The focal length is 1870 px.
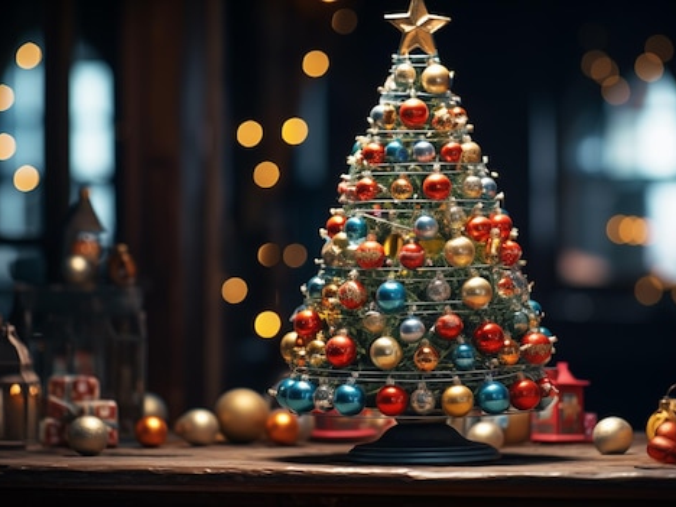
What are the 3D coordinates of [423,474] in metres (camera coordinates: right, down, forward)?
(0.19, 0.50, 4.24)

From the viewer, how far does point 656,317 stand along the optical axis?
944cm

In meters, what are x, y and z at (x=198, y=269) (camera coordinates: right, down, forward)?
(-0.48, 0.05, 6.43)

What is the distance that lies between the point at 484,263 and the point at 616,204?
5417mm

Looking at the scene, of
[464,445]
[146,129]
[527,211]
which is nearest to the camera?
[464,445]

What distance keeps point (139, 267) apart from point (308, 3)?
2319 mm

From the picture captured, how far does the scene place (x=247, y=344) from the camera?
7.54m

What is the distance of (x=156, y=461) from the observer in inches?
180

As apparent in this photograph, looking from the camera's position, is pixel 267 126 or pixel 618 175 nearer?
pixel 267 126

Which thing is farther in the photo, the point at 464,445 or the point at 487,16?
the point at 487,16

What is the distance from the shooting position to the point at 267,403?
5188mm

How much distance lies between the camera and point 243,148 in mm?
7793

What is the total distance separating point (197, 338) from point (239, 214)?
4.52 ft

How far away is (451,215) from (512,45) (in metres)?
4.80

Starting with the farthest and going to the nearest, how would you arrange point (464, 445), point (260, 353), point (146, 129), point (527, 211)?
point (527, 211)
point (260, 353)
point (146, 129)
point (464, 445)

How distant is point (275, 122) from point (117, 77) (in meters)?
1.57

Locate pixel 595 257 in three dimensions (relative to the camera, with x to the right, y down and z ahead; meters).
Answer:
(1.36, 0.02, 9.81)

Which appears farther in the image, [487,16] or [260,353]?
[487,16]

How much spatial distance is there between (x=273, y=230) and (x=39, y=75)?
146 centimetres

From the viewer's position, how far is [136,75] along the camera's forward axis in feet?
20.8

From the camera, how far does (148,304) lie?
246 inches

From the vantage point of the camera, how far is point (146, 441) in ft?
16.5

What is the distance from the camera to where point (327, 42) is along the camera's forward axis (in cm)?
841
